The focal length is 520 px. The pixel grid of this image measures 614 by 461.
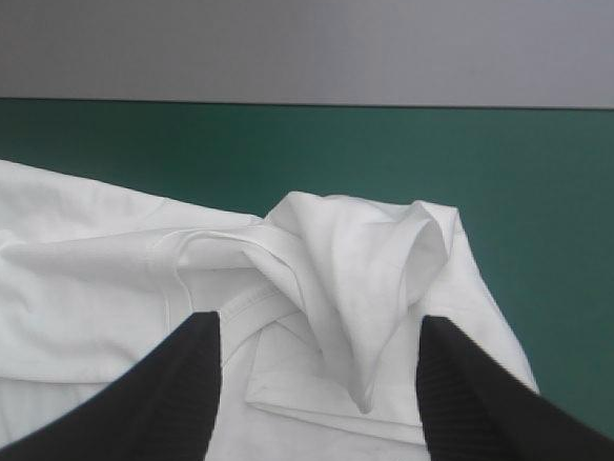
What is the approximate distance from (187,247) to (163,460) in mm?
274

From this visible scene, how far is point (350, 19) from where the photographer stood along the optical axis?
45.5 cm

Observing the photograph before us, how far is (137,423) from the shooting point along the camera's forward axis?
7.6cm

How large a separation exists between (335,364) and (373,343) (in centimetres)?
4.7

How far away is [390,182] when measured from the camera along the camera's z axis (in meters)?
0.393

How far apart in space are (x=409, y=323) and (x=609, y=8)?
1.011 feet

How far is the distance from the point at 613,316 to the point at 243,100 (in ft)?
1.046

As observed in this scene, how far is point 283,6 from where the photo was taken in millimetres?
472

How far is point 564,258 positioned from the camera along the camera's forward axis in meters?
0.352

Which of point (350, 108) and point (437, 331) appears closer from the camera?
point (437, 331)

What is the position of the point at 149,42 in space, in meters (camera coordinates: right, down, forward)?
(-0.146, -0.174, 0.481)

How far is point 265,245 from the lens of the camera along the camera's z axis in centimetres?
33.2

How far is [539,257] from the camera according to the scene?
355mm

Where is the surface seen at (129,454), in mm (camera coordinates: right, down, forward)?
(-23, 29, 69)

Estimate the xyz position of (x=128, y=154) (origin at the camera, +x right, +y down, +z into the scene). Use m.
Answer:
(-0.151, -0.065, 0.441)

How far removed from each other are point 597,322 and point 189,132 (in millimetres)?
335

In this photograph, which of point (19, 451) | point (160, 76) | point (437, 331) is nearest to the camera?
point (19, 451)

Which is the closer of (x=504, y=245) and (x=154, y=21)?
(x=504, y=245)

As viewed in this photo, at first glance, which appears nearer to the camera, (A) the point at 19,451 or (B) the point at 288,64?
(A) the point at 19,451

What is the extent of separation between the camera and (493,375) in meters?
0.092

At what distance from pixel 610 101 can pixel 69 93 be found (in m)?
0.452

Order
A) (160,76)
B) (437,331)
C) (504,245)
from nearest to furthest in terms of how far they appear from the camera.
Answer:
(437,331)
(504,245)
(160,76)

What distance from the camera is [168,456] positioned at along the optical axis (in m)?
0.087
